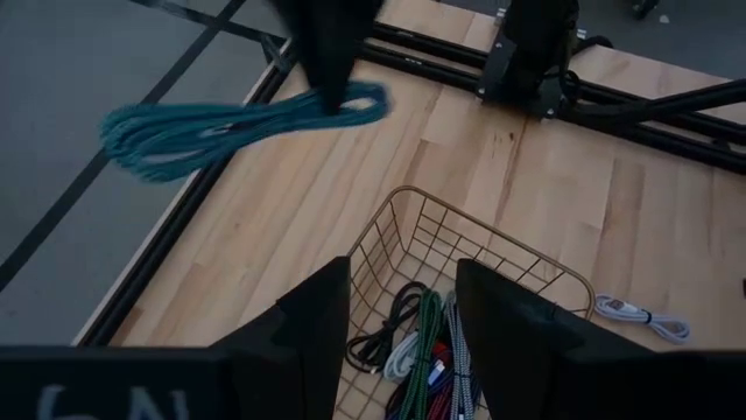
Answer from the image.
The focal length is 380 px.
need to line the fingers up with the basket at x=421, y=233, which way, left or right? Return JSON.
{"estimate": "right"}

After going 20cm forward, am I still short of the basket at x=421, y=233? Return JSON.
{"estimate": true}

